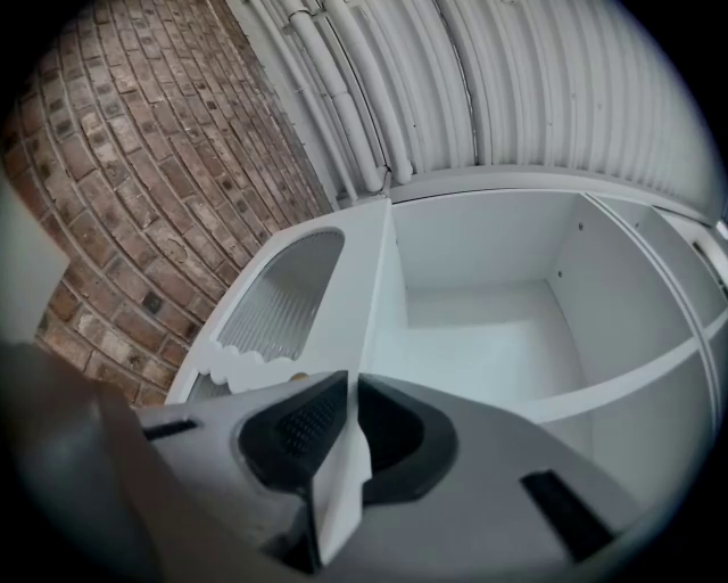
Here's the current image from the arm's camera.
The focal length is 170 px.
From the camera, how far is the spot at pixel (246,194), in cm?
It's roughly 43.9 centimeters from the lens.
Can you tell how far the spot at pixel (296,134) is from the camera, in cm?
That's 64.7 centimeters.
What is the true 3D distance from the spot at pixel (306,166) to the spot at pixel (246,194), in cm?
Somewhere around 43.6 centimeters.
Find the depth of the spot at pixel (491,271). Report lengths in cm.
33.5 centimeters, roughly.
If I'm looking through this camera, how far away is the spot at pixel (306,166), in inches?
Estimated at 28.7 inches.
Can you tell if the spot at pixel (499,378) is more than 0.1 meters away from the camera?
Yes
